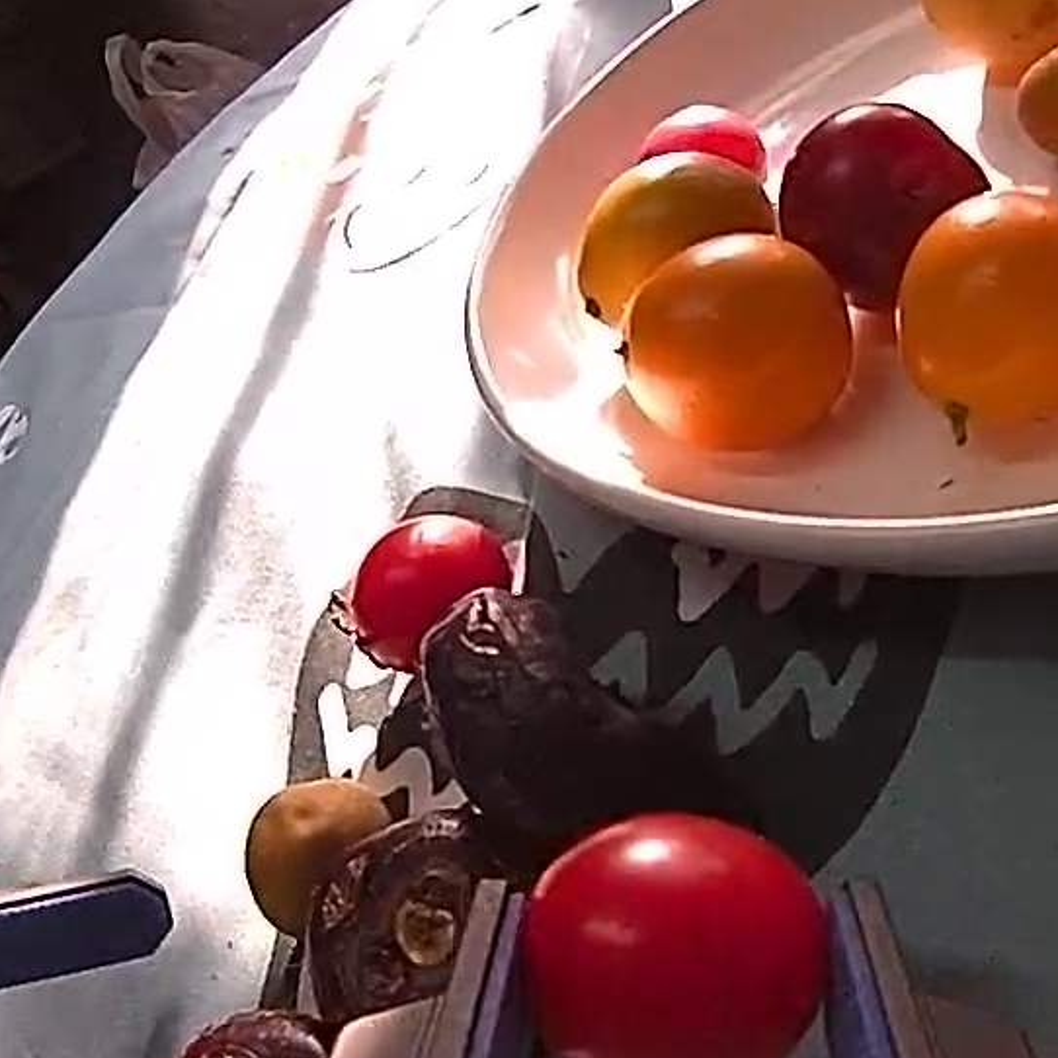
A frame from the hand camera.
(1) To move the orange tomato at (740, 330) away from the middle of the image, do I slide it left or right?
Solution: right
(2) Does reaching the red tomato at (676, 947) with the camera take a longer move than reaching the orange tomato at (740, 330)?
Solution: no
